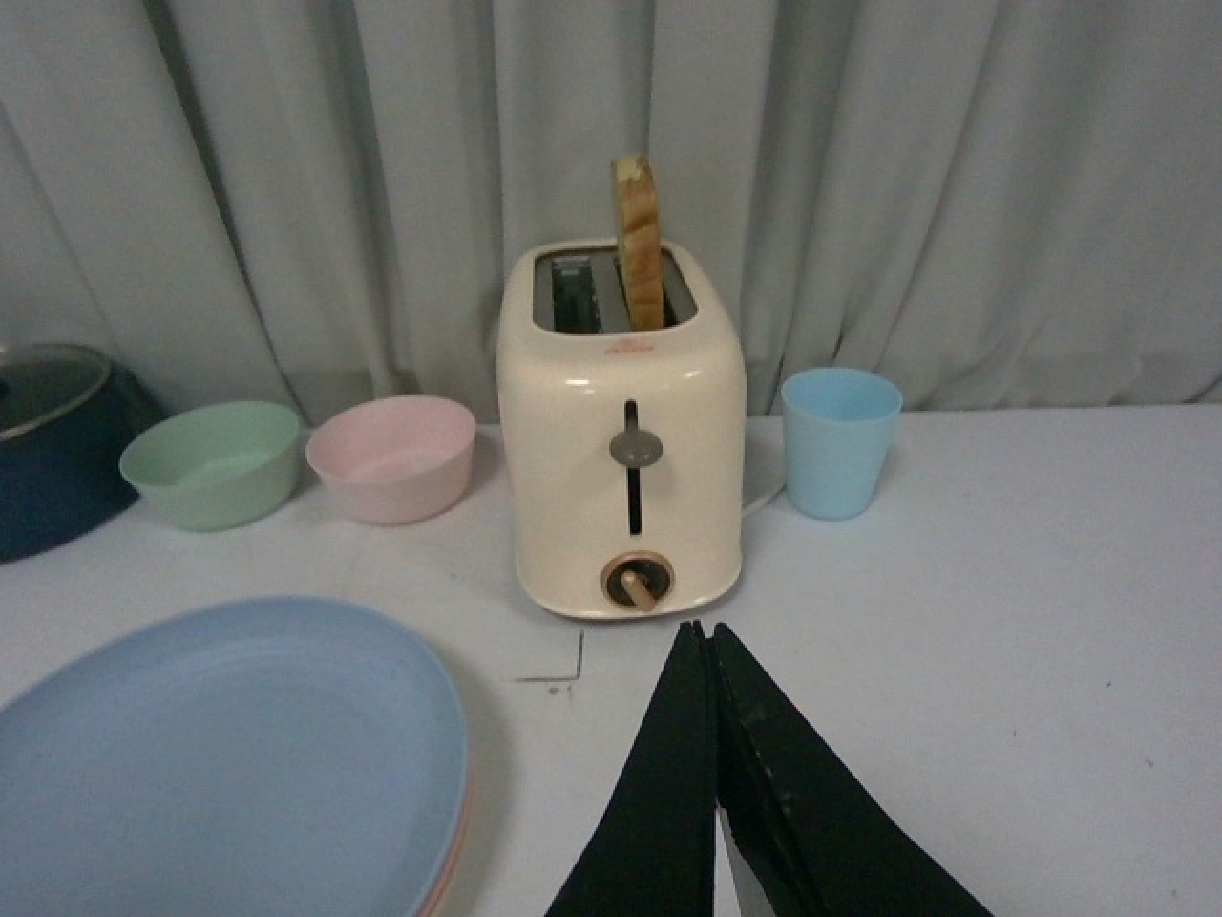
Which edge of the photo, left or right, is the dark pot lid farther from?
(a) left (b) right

b

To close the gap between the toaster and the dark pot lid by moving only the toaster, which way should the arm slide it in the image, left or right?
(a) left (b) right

a

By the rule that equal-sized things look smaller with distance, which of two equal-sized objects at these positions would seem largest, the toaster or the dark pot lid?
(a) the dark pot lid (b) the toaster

b

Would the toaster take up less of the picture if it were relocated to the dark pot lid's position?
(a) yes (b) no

a

